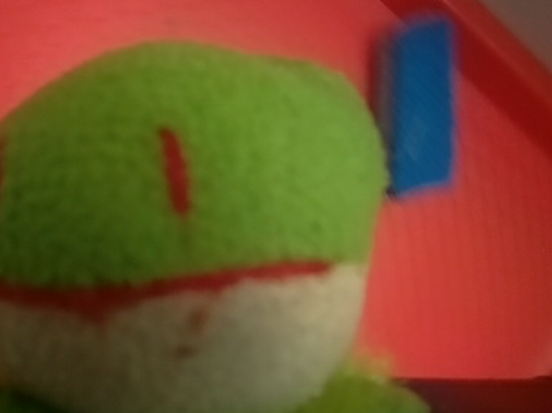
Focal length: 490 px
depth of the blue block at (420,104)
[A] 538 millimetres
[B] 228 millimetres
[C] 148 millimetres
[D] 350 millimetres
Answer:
[B]
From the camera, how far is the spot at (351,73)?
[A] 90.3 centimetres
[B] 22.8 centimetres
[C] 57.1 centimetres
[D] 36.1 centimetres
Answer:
[B]
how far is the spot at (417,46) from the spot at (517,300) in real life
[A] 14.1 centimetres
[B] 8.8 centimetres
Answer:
[A]
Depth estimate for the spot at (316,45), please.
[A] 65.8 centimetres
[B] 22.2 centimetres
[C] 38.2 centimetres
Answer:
[B]
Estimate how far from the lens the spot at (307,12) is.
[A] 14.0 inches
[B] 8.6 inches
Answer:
[B]
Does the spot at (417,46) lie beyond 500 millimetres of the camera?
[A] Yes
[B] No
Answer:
[B]
